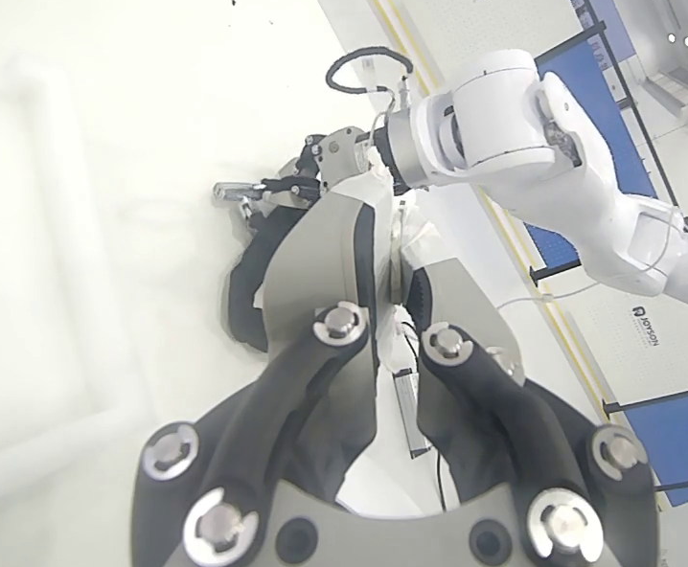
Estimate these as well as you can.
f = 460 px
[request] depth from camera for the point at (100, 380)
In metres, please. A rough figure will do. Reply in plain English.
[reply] Depth: 0.3m.
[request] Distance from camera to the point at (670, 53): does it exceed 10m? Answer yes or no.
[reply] no
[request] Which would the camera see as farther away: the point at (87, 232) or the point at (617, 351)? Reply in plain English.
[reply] The farther one is the point at (617, 351).
